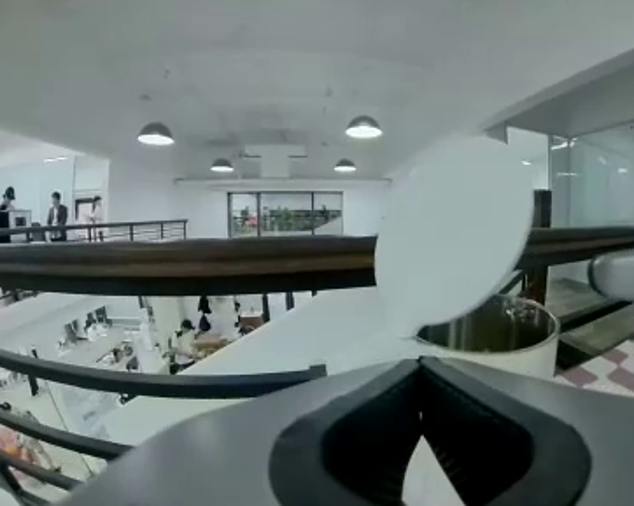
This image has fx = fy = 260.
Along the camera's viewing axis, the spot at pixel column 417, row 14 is 2258 millimetres out.
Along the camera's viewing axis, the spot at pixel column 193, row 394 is 436 millimetres out.
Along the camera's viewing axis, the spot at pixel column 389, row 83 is 3717 millimetres out.
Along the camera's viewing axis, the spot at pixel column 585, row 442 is 30 millimetres out.
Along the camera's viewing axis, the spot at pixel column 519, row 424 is 45 millimetres out.
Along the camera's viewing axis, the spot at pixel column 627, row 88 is 1001 millimetres out.
